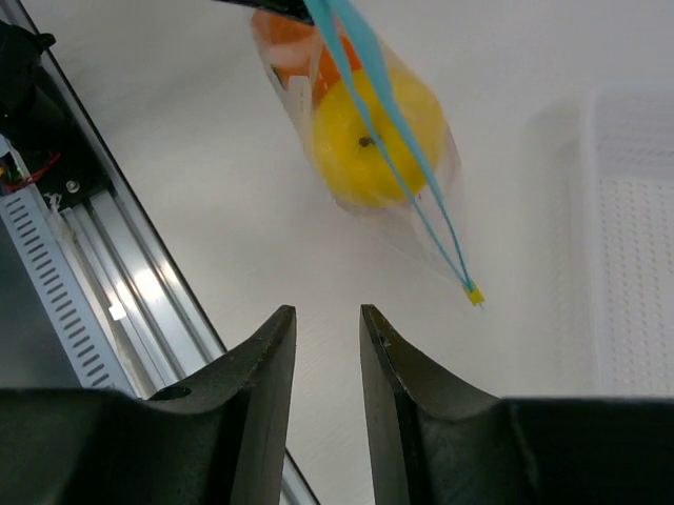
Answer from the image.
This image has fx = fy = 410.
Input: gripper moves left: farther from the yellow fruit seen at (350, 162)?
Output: yes
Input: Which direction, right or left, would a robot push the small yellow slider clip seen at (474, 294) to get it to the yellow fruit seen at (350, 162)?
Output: left
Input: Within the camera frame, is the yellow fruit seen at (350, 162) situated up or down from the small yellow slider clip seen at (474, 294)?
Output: up
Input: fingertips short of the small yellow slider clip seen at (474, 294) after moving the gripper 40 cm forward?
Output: no
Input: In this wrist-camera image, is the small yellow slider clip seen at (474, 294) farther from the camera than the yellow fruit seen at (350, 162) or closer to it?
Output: farther
